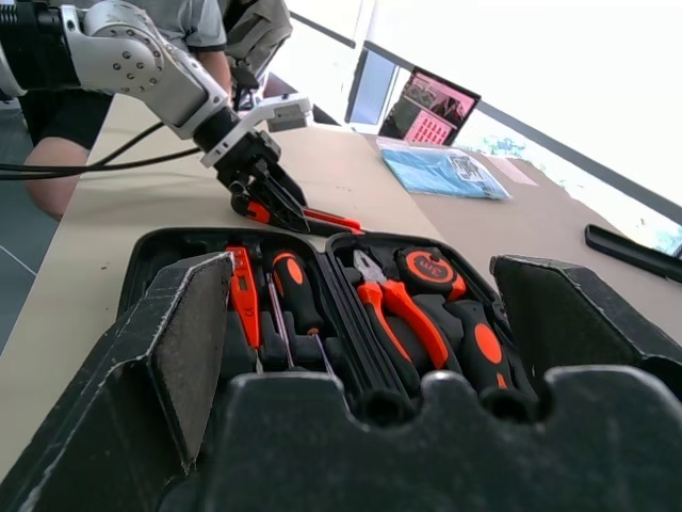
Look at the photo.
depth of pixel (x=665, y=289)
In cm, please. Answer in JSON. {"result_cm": 54.5}
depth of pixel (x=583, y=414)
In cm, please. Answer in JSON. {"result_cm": 4.7}
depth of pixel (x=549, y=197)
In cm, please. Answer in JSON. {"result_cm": 73.7}
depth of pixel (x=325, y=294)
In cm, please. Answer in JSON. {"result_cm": 32.1}
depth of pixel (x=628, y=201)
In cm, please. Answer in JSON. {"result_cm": 86.2}
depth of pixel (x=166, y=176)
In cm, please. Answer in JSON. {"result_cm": 45.5}
